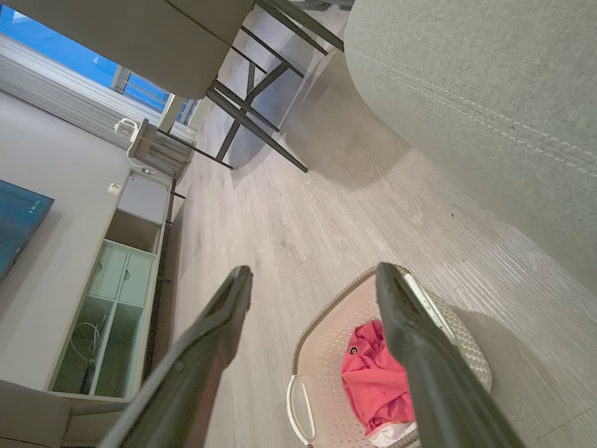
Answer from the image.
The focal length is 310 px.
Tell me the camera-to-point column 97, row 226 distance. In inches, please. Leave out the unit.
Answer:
92.2
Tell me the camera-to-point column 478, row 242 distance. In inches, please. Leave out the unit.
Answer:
19.6
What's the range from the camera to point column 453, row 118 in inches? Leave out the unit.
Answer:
9.8
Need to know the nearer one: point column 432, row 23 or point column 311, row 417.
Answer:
point column 432, row 23
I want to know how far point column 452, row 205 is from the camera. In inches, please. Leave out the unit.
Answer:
22.1
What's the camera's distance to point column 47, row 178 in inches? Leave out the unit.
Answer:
96.0
